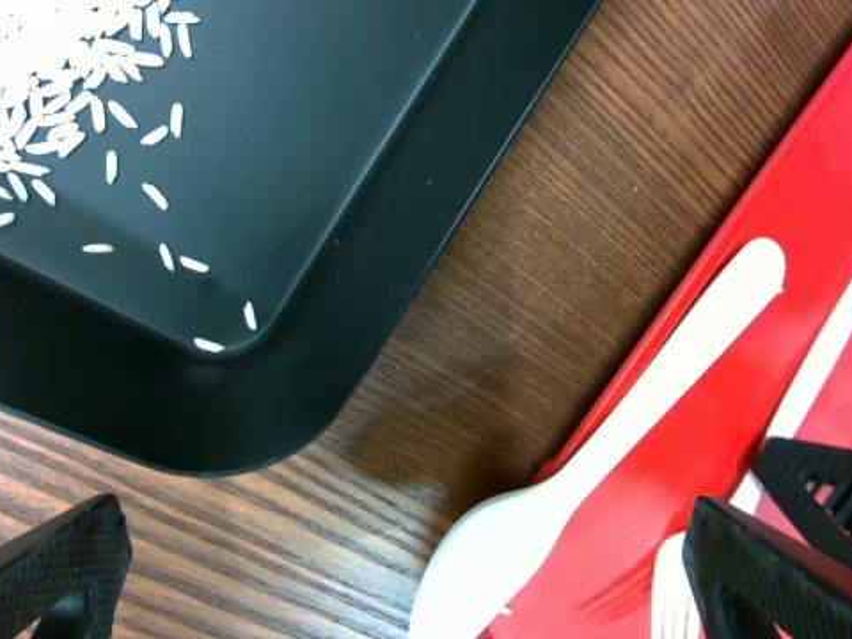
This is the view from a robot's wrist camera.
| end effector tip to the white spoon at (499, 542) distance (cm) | 6.2 |
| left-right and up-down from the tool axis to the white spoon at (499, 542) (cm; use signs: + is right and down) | 2.3, 4.4 |
